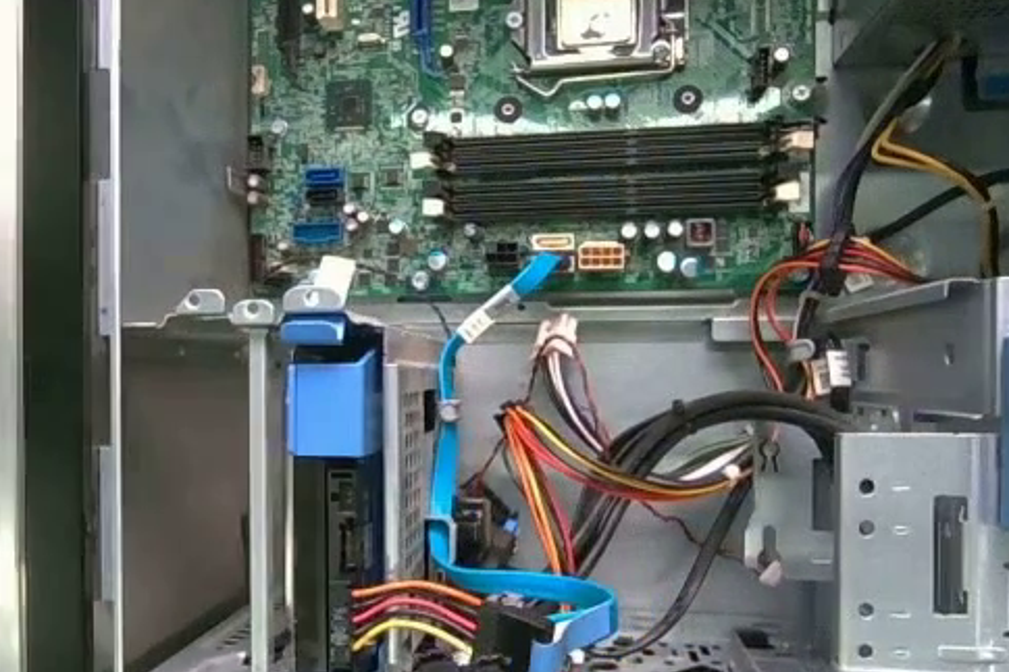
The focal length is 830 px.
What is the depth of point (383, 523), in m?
0.25
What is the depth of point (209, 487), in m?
0.35
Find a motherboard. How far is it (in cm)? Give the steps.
Position in the image: (510, 65)
Edges: (252, 86), (816, 86)
Size in pixels = 816 - 252 = 564 px
Real size ≈ 24.5 cm
Distance = focal length * real size / size in pixels = 830 * 24.5 / 564 = 36.1 cm
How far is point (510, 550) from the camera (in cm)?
36.3
